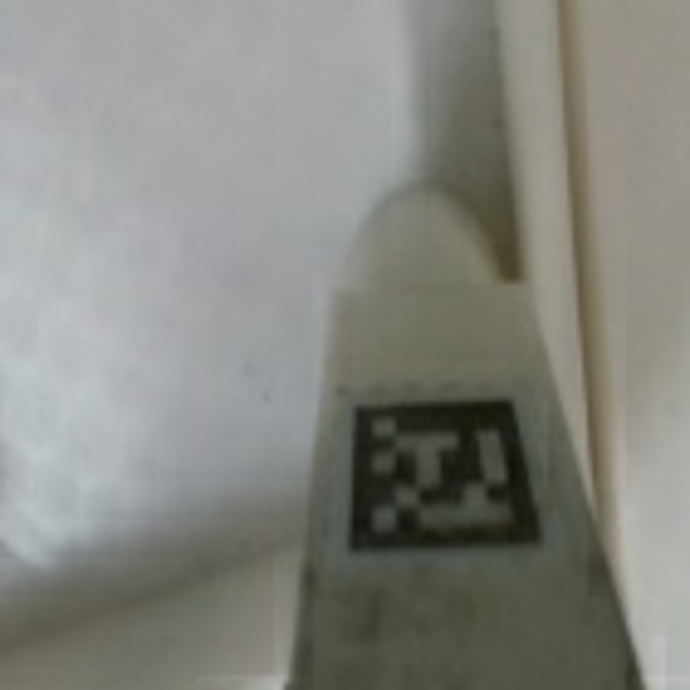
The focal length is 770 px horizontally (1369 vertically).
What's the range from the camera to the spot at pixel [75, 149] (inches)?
Its depth is about 5.6 inches.

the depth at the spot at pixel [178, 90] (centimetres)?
I'd estimate 13.8 centimetres.

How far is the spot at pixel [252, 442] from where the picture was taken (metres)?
Estimated at 0.152 metres.

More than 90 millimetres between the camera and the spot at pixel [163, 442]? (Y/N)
Y

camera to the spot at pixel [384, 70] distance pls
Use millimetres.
Roughly 136 millimetres from the viewpoint.

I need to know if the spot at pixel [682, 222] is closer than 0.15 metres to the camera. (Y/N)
Y

